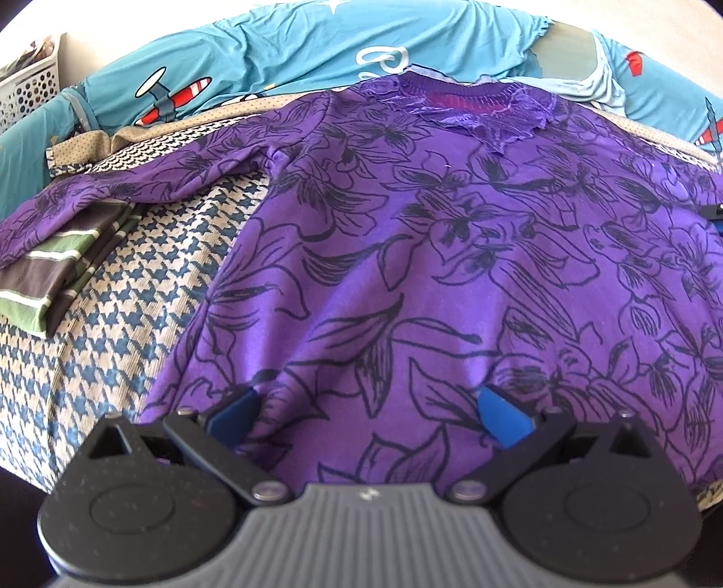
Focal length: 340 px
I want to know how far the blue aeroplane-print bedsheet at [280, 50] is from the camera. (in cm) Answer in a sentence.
Relative to the camera, the blue aeroplane-print bedsheet at [280, 50] sits at a depth of 37.9 cm.
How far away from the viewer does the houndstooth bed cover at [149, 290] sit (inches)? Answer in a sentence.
The camera is separated from the houndstooth bed cover at [149, 290] by 7.9 in.
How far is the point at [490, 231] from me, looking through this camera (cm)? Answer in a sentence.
The point at [490, 231] appears at a camera distance of 21.4 cm.
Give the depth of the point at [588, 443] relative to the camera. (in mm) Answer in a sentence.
Seen from the camera, the point at [588, 443] lies at a depth of 73 mm.
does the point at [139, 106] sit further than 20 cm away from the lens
yes
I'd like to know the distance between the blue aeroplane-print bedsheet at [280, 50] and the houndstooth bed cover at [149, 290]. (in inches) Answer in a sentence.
Going straight from the blue aeroplane-print bedsheet at [280, 50] to the houndstooth bed cover at [149, 290] covers 16.4 in.
